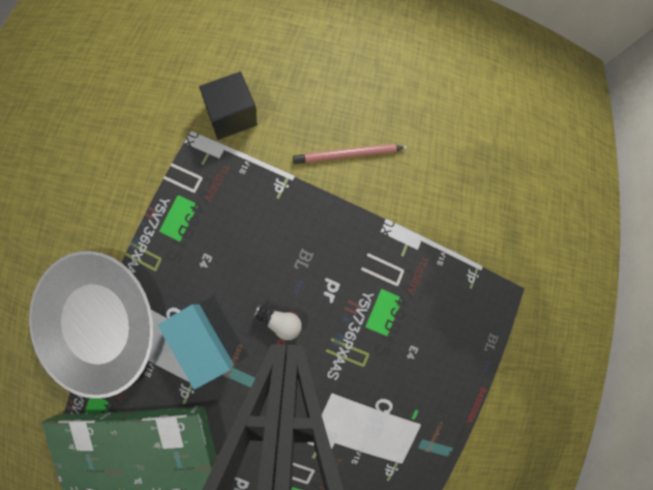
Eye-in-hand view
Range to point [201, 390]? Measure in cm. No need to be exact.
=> 36 cm from the camera.
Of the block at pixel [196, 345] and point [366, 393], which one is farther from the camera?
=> Point [366, 393] is deeper.
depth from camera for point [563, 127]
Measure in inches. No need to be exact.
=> That's 19 in.
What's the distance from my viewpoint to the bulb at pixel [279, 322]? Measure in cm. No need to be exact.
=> Its depth is about 36 cm.
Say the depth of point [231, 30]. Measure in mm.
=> Estimated at 429 mm.
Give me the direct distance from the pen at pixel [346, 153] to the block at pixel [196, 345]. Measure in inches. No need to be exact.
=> Somewhere around 10 in.
